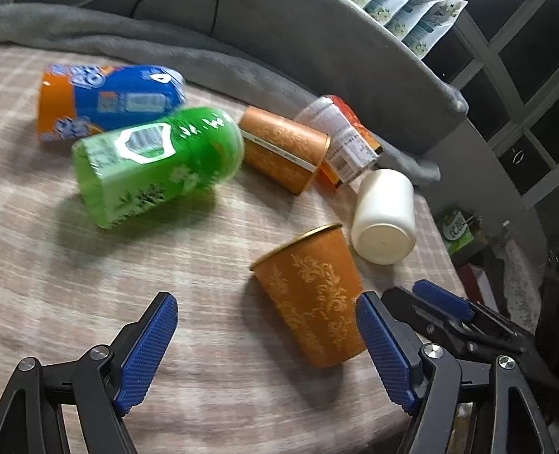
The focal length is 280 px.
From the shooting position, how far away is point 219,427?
13.5 centimetres

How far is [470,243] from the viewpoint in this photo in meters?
0.680

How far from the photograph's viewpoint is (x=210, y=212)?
22.6 cm

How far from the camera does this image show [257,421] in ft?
0.490

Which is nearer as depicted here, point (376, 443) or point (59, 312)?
point (59, 312)

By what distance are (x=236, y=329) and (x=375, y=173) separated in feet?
0.802

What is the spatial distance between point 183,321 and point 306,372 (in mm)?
99

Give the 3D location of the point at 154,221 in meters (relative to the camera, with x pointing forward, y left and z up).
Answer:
(0.192, 0.092, 0.004)

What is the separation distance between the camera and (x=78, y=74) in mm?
143

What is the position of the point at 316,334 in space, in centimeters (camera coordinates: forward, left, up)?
(17.1, -2.4, -6.9)

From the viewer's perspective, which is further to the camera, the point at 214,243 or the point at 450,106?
the point at 450,106

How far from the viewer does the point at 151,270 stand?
0.171 meters

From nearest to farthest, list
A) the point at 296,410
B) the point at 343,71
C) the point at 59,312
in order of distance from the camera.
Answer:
the point at 59,312, the point at 296,410, the point at 343,71

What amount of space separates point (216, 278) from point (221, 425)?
0.104 m

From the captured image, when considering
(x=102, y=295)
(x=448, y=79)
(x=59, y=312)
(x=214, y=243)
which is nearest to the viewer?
(x=59, y=312)

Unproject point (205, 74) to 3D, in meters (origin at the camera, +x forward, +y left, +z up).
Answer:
(0.308, 0.092, 0.194)

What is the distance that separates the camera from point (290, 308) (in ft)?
0.576

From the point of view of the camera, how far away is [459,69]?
1103mm

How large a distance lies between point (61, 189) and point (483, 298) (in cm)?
97.7

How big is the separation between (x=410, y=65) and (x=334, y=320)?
42.2 centimetres

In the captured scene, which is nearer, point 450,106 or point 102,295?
point 102,295

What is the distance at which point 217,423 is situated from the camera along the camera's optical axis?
13.7 centimetres

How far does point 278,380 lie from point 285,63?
0.397 metres
